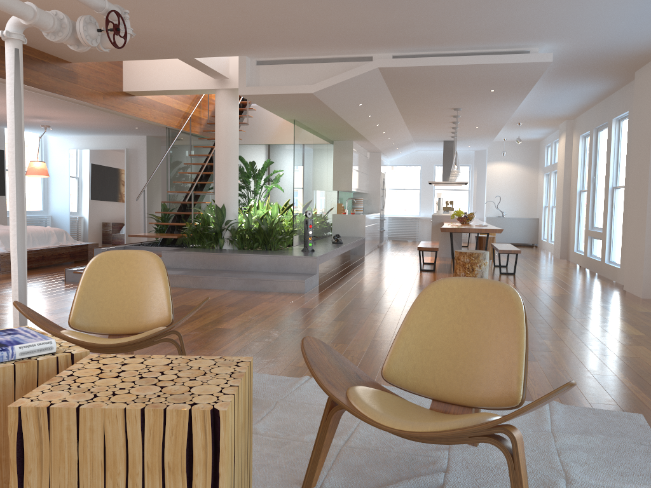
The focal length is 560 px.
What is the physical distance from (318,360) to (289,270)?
5.05m

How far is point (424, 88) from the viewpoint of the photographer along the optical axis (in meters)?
7.22

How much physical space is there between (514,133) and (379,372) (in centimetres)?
1094

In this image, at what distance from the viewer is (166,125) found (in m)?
9.32

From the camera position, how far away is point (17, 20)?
12.5 feet

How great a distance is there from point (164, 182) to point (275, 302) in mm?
7954

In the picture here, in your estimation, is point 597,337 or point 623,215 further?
point 623,215

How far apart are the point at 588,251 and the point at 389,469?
843 centimetres

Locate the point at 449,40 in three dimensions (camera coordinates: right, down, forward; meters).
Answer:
(1.26, -2.07, 5.73)

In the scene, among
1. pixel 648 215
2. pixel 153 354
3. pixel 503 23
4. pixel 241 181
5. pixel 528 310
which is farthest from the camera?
pixel 241 181

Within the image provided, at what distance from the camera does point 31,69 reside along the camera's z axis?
626 cm

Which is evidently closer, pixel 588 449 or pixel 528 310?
pixel 588 449

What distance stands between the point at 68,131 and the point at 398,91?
700cm

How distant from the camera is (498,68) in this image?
20.2 feet

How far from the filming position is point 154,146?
11.8 meters

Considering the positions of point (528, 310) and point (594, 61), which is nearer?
point (528, 310)

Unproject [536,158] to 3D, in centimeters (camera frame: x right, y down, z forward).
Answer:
(551, -223, 1473)

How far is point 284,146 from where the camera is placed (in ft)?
39.7

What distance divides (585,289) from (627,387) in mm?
4141

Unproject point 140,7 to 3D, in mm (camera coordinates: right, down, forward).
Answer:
(-1610, -2057, 4898)

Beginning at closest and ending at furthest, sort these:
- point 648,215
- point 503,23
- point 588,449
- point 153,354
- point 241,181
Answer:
1. point 588,449
2. point 153,354
3. point 503,23
4. point 648,215
5. point 241,181

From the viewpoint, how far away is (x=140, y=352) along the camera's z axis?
3829mm

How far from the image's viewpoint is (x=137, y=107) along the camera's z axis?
842cm
